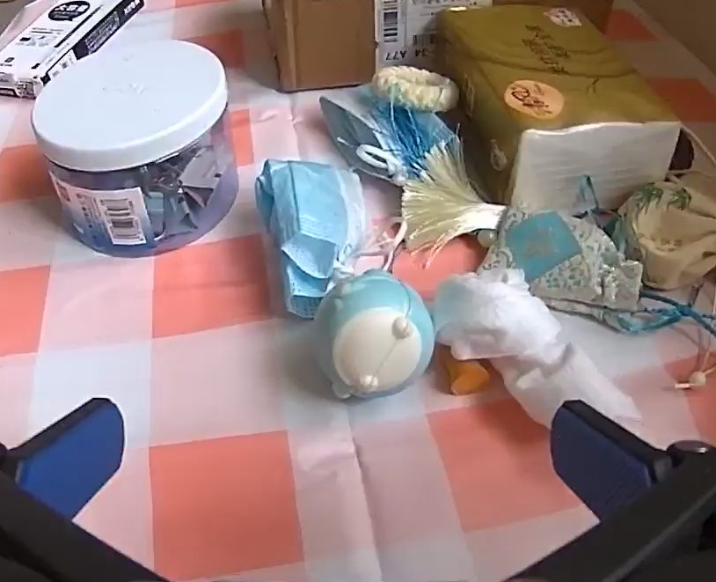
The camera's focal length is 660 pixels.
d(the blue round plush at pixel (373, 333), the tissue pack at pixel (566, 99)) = 6.3 inches.
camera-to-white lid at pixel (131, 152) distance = 10.4 inches.
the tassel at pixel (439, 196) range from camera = 12.6 inches.
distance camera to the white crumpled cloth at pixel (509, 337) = 9.5 inches.
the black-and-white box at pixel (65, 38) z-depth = 16.9 inches.
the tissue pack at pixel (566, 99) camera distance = 11.7 inches.
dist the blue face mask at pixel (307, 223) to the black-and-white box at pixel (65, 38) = 11.7 inches.
